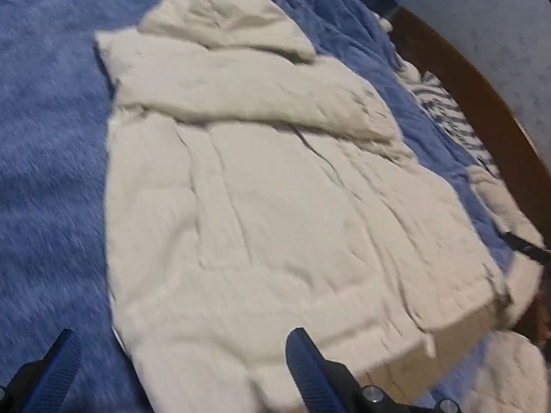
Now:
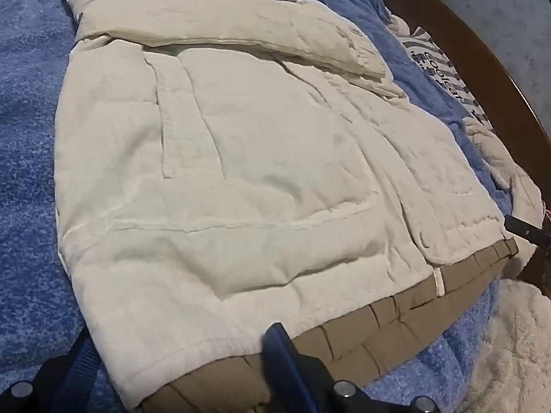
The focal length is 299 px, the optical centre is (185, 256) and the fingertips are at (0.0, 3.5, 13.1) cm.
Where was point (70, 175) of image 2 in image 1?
[122, 262]
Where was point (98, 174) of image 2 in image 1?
[146, 264]
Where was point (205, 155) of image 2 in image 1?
[235, 245]
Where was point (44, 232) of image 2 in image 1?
[97, 307]
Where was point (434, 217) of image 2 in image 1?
[430, 288]
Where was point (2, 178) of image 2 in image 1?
[55, 253]
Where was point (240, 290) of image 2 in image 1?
[264, 365]
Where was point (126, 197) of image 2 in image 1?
[170, 285]
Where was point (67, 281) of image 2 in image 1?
[118, 351]
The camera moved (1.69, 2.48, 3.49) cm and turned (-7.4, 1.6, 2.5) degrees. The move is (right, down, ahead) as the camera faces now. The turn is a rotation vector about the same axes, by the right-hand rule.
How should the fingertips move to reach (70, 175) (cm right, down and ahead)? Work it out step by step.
Same point in image 1: (122, 262)
Lens distortion: too large to triangulate
Estimated depth ~ 13.9 cm
Right of the camera ~ -5.8 cm
Down from the camera ~ -4.1 cm
Offset = (right, down, depth) - fingertips = (-5.8, -4.1, 13.9) - (0.0, 3.5, 13.1) = (-5.8, -7.6, 0.8) cm
Between the fingers? no
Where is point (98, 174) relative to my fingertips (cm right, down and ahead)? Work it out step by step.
Same point in image 1: (146, 264)
Lens distortion: too large to triangulate
Estimated depth ~ 14.0 cm
Right of the camera ~ -4.3 cm
Down from the camera ~ -4.1 cm
Offset = (right, down, depth) - fingertips = (-4.3, -4.1, 14.0) - (0.0, 3.5, 13.1) = (-4.3, -7.6, 0.9) cm
Between the fingers? no
